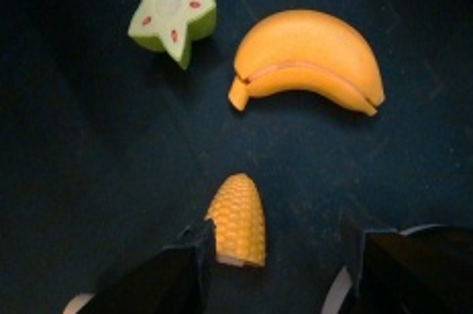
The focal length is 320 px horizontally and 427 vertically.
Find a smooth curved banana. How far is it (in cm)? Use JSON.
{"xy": [312, 51], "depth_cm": 18.0}
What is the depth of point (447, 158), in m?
0.201
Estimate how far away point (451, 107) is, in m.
0.203
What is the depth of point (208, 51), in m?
0.210
